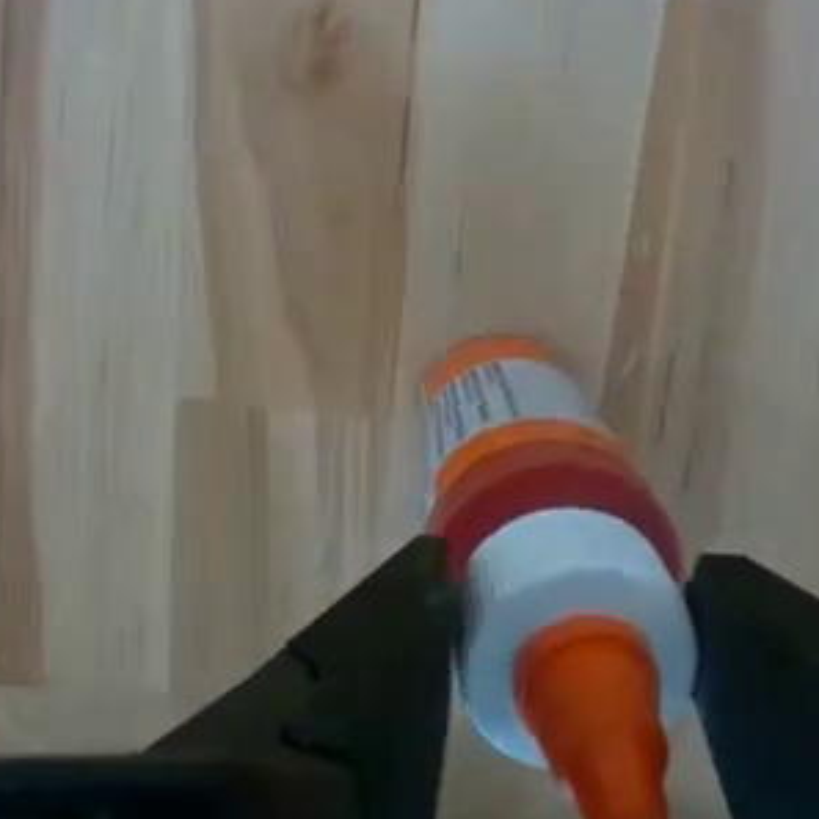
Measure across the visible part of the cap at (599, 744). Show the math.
Real span ~ 1.1 cm
Opposite edges: (552, 768), (658, 715)
Apparent span = sqrt((658 - 552)**2 + (768 - 715)**2) = 119 px
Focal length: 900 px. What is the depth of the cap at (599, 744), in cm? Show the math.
Depth = focal length * real span / apparent span = 900 * 1.1 / 119 = 8.3 cm
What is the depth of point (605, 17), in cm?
17.3
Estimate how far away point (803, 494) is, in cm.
21.3
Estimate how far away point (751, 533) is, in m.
0.214
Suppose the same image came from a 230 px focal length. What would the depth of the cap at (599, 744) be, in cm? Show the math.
Depth = focal length * real span / apparent span = 230 * 1.1 / 119 = 2.1 cm
